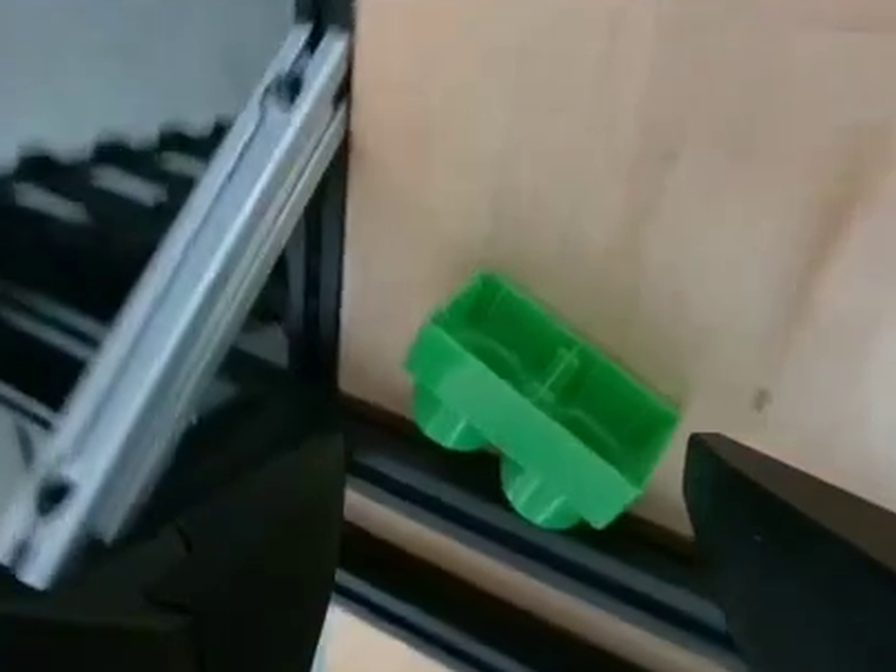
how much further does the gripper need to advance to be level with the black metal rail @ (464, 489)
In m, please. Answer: about 0.079m
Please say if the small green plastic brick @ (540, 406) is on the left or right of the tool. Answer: right
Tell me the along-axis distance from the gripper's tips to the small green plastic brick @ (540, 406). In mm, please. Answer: about 53mm
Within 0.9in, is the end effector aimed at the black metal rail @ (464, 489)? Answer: no
